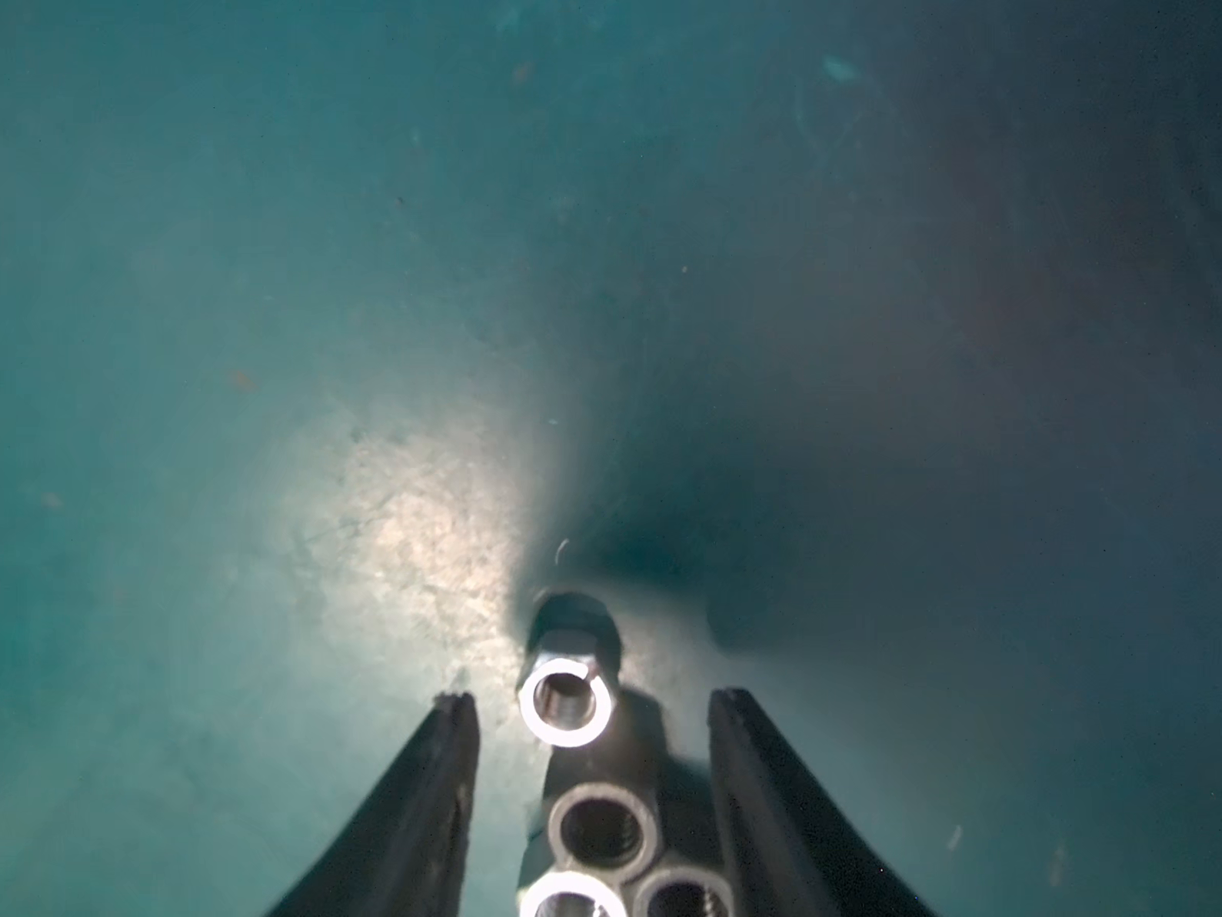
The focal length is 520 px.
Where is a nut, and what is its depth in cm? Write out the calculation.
Pixel: (569, 697)
Endpoints: (524, 674), (615, 703)
Apparent size = sqrt((615 - 524)**2 + (703 - 674)**2) = 96 px
Actual size ~ 1.9 cm
Distance = focal length * actual size / apparent size = 520 * 1.9 / 96 = 10.3 cm
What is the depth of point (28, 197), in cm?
10.5
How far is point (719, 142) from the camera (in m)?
0.091
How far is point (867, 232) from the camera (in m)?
0.092
